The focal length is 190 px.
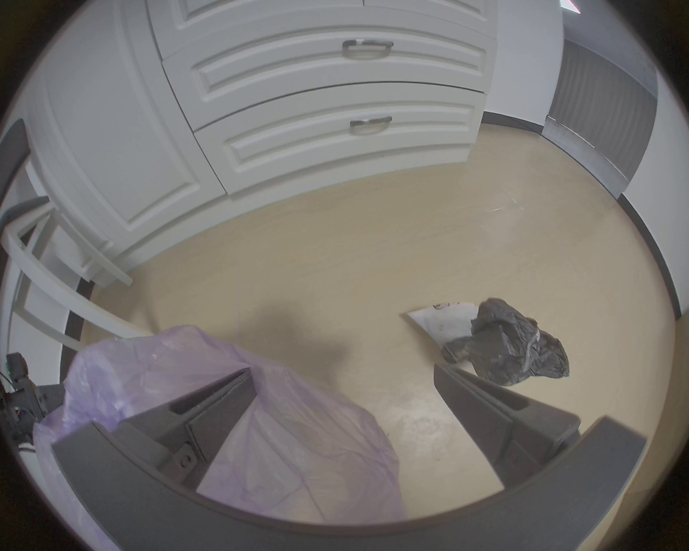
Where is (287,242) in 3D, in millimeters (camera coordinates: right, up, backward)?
(-129, 78, -414)

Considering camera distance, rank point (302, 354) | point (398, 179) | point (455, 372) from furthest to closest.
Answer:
point (398, 179), point (302, 354), point (455, 372)

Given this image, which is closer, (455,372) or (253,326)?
(455,372)

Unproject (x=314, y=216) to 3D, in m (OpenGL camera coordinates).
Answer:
(-0.073, 0.148, -0.449)

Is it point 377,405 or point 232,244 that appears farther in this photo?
point 232,244

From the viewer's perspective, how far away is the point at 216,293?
361 millimetres

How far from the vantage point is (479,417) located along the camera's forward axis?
0.169 ft

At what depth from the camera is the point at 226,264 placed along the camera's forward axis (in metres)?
0.40

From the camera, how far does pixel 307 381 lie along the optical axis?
0.26m

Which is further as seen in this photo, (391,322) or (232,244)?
(232,244)

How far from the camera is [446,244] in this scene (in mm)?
366

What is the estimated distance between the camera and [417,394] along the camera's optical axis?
235 millimetres

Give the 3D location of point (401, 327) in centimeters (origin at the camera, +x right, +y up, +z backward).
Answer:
(9.3, -8.3, -29.0)

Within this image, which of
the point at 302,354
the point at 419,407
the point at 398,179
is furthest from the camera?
the point at 398,179

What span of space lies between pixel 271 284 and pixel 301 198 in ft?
0.91

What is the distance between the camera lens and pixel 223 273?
0.39 metres

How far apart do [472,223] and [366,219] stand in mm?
265

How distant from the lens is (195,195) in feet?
1.24

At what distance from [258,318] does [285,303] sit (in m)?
0.06

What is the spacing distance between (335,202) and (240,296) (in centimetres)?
32.5

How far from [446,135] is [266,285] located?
2.138 feet

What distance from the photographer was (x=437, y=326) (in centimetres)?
23.7

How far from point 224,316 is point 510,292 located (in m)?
0.57
